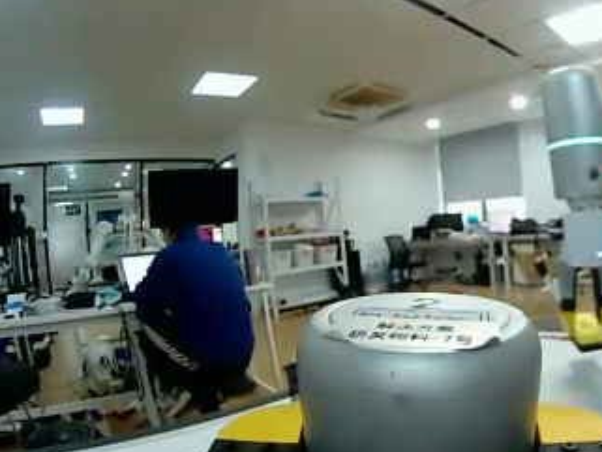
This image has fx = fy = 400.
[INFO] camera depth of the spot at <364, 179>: 5.82 metres
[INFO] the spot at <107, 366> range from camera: 2.81 metres
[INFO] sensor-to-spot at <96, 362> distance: 2.85 metres
